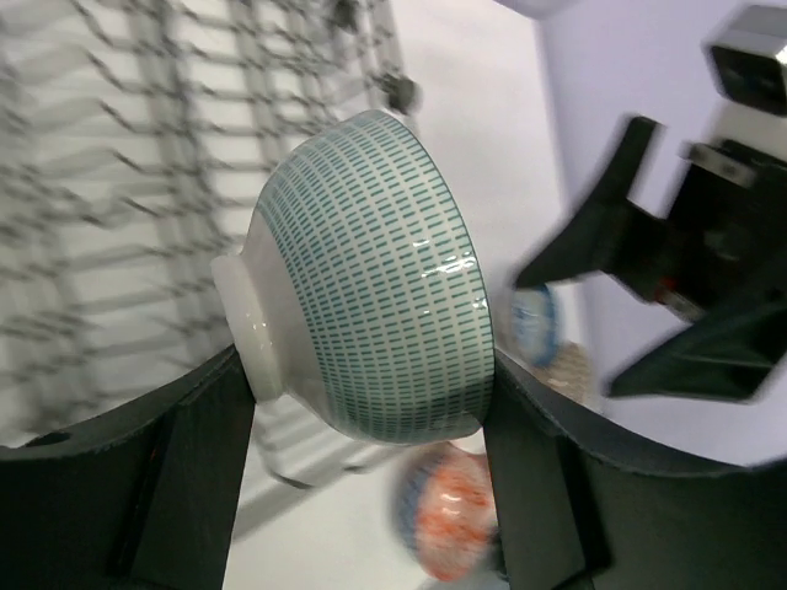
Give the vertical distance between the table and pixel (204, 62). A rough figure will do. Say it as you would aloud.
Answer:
Zero millimetres.
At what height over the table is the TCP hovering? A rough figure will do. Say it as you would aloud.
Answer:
Two hundred forty-three millimetres.
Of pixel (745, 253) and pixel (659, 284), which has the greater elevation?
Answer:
Pixel (745, 253).
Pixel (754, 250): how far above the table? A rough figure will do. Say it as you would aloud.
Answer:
Three hundred eighteen millimetres.
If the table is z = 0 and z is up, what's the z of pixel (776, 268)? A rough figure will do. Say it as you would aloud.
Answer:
Three hundred twenty-eight millimetres.
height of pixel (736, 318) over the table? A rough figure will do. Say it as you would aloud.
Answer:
Three hundred fourteen millimetres.
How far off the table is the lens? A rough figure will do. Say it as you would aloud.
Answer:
Three hundred fifty-two millimetres.
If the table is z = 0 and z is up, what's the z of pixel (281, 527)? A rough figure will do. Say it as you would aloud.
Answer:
Zero millimetres.
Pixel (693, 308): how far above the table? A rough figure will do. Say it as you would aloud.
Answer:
Two hundred eighty-five millimetres.
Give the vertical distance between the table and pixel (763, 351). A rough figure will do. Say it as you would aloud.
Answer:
Three hundred nineteen millimetres.
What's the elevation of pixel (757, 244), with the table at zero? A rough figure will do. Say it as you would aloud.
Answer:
Three hundred nineteen millimetres.
